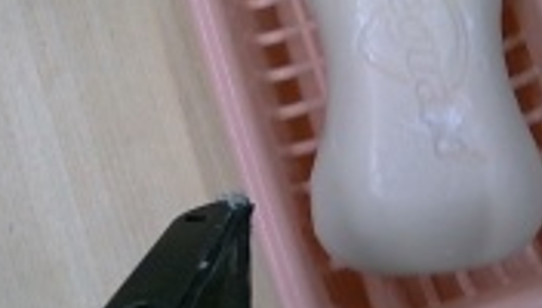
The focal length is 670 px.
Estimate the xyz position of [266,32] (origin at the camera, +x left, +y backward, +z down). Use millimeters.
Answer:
(0, -158, -28)

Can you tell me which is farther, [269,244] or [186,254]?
[269,244]

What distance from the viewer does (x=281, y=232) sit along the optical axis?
147 millimetres

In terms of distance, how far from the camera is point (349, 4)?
0.457 feet

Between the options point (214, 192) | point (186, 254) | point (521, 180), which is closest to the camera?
point (186, 254)

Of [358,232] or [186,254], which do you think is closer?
[186,254]

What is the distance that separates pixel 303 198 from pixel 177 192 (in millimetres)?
46

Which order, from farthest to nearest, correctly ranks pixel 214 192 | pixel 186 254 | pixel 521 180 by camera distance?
pixel 214 192
pixel 521 180
pixel 186 254

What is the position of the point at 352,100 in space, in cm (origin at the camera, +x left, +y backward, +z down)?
(-1.7, -13.7, -1.1)

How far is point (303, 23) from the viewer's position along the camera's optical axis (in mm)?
156

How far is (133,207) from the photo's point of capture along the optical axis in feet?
0.61

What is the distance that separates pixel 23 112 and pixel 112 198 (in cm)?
3.5

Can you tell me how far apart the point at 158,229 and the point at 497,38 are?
0.329 feet

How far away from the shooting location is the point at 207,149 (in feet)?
0.61

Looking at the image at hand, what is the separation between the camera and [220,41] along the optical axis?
15.6 centimetres

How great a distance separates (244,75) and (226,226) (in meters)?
0.07

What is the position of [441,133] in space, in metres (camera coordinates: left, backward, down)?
(-0.034, -0.131, -0.004)

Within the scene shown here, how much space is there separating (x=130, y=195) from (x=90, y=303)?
3.0 cm

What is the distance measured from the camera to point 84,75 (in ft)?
0.64

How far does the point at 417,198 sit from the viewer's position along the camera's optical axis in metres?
0.13

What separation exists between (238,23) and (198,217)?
0.240ft

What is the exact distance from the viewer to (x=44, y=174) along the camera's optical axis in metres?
0.19
